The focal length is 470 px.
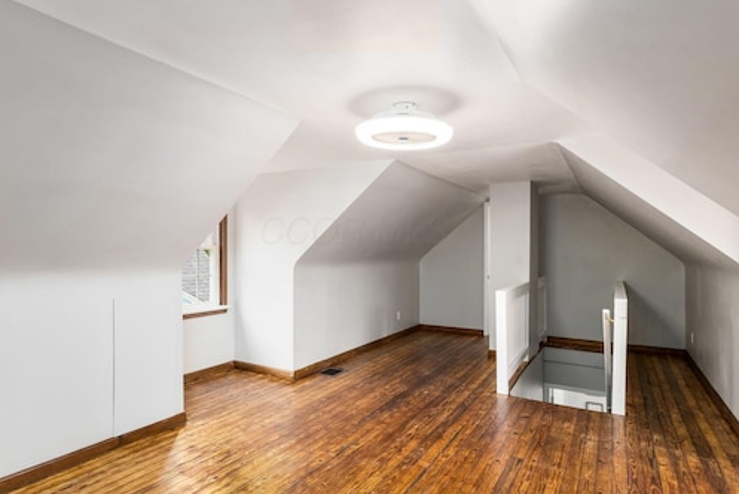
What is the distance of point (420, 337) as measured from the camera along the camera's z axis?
7.17 meters

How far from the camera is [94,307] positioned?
10.2 ft

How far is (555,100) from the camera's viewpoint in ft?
8.23

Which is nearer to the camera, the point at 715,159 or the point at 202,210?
the point at 715,159

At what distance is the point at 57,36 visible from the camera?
5.84ft

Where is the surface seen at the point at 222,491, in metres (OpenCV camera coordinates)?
(-0.84, 1.39, 2.68)

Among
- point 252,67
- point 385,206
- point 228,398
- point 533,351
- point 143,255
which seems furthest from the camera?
point 533,351

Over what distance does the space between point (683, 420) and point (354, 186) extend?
3.35 meters

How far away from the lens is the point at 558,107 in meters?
2.80

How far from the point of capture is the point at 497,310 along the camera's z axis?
170 inches

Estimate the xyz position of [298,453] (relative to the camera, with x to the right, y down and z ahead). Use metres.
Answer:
(-0.48, 1.39, 3.18)

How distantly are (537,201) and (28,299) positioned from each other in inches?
228

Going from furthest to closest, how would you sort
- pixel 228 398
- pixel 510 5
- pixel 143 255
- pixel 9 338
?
pixel 228 398 > pixel 143 255 > pixel 9 338 > pixel 510 5

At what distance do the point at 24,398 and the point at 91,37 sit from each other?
85.0 inches

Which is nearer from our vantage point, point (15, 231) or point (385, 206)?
point (15, 231)

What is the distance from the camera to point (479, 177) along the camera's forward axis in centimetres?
533

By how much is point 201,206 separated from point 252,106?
3.02ft

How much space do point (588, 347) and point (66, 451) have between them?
6.19m

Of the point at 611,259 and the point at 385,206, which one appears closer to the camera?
the point at 385,206

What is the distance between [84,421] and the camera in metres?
3.04

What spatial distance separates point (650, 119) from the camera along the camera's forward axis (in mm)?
1867

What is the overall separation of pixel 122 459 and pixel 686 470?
3574mm

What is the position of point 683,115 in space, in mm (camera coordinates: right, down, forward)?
(1073, -453, 1618)
